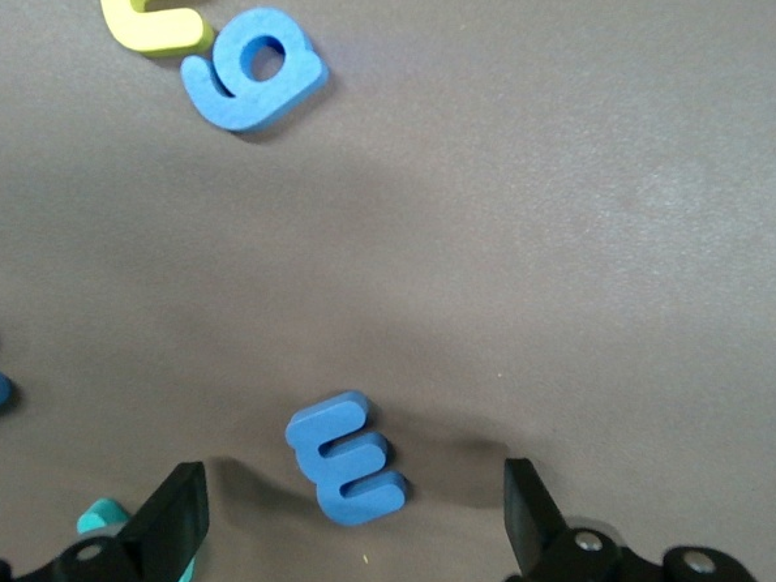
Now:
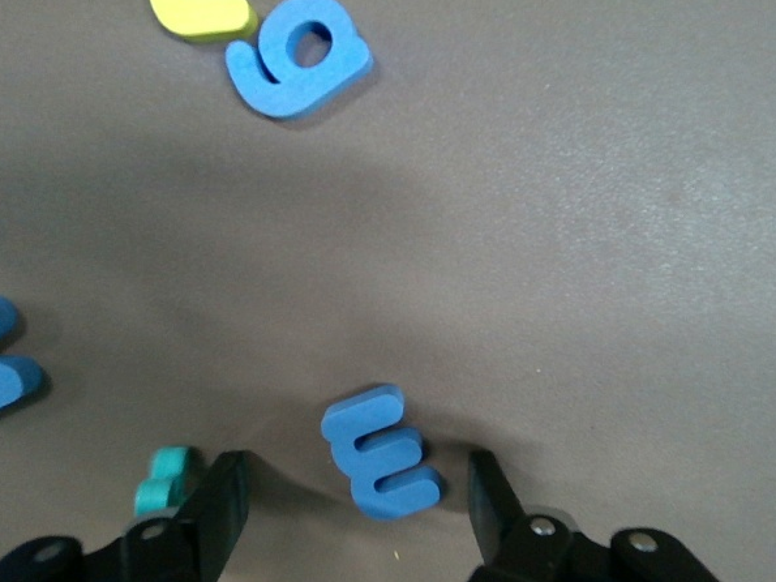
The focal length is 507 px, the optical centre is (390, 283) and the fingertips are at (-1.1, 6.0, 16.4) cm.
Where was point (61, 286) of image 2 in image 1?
[28, 299]
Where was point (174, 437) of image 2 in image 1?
[145, 446]
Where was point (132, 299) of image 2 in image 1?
[97, 310]
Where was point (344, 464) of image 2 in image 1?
[309, 471]
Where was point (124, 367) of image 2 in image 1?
[92, 377]
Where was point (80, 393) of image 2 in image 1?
[49, 404]
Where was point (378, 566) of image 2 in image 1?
[349, 570]
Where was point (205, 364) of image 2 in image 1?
[173, 373]
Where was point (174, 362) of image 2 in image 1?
[142, 371]
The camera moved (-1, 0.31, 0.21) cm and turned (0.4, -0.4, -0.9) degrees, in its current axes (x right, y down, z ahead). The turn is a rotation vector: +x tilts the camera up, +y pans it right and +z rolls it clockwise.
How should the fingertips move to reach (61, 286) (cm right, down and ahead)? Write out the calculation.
In image 1: (28, 299)
Lens distortion: small
Without the rotation = (28, 299) rotated by (-0.4, 0.4, 0.9) degrees = (33, 297)
Disparity in x = 33 - 61 = -28 px
Pixels from centre = 33 - 390 = -357 px
Depth = (focal length · move right - pixels from centre · move ahead) / disparity = (507 · (-1) - (-357) · 0.21) / (-28) = (-507 - (-74.97)) / (-28) = -432.03 / (-28) = 15.4 cm
Right of the camera = (x - centre x) · depth / focal length = (61 - 390) · 15.4 / 507 = -10.0 cm
Down from the camera = (y - centre y) · depth / focal length = (286 - 283) · 15.4 / 507 = 0.1 cm
From the fingertips = (right, down, depth) - fingertips = (-10.0, 0.1, 15.4) - (-1.1, 6.0, 16.4) = (-8.9, -5.9, -1.0) cm
Between the fingers? no
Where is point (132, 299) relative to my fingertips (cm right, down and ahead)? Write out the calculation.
In image 1: (97, 310)
Lens distortion: small
Without the rotation = (97, 310) rotated by (-0.4, 0.4, 0.9) degrees = (101, 309)
Disparity in x = 101 - 132 = -31 px
Pixels from centre = 101 - 390 = -289 px
Depth = (focal length · move right - pixels from centre · move ahead) / disparity = (507 · (-1) - (-289) · 0.21) / (-31) = (-507 - (-60.69)) / (-31) = -446.31 / (-31) = 14.4 cm
Right of the camera = (x - centre x) · depth / focal length = (132 - 390) · 14.4 / 507 = -7.3 cm
Down from the camera = (y - centre y) · depth / focal length = (299 - 283) · 14.4 / 507 = 0.5 cm
From the fingertips = (right, down, depth) - fingertips = (-7.3, 0.5, 14.4) - (-1.1, 6.0, 16.4) = (-6.2, -5.5, -2.0) cm
Between the fingers? no
